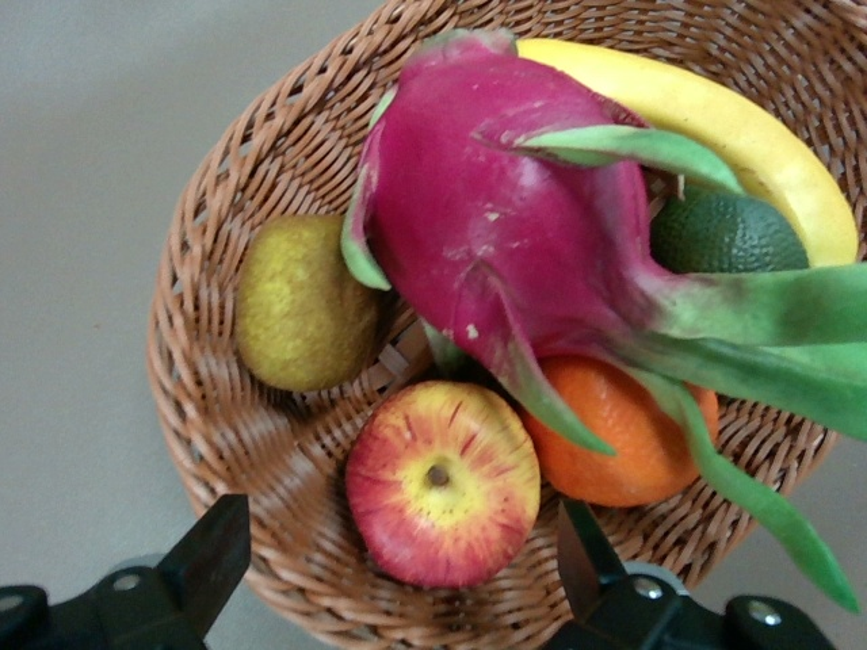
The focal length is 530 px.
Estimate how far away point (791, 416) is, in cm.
21.4
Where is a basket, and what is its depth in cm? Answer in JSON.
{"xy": [260, 440], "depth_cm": 19.8}
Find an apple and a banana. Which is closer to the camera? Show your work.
Apple: at (443, 484), depth ~ 17.3 cm
Banana: at (778, 169), depth ~ 22.8 cm
Depths: 17.3 < 22.8
Answer: apple
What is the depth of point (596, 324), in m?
0.169
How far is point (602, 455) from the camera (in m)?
0.181
